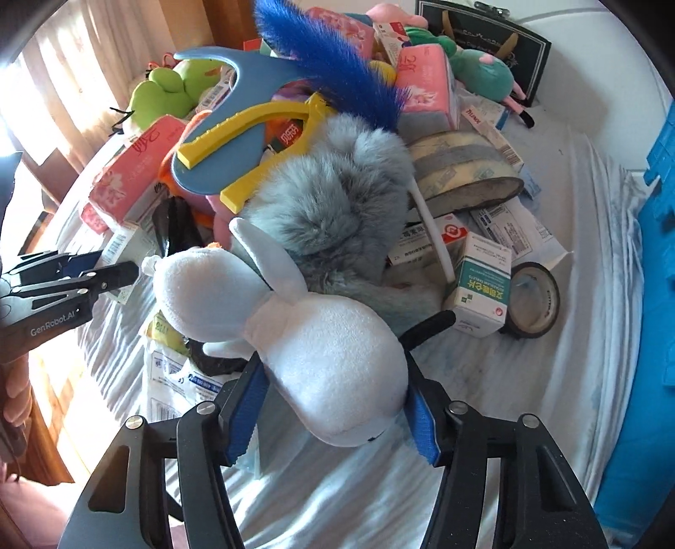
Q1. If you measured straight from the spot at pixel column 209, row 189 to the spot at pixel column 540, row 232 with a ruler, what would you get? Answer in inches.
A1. 9.6 in.

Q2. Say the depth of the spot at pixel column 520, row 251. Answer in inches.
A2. 6.6 in.

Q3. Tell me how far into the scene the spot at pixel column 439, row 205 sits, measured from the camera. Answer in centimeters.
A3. 18.4 cm.

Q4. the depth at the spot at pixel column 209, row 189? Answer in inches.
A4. 4.9 in.

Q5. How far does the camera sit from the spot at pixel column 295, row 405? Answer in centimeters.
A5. 9.3 cm.

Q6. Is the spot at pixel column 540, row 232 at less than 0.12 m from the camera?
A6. No.

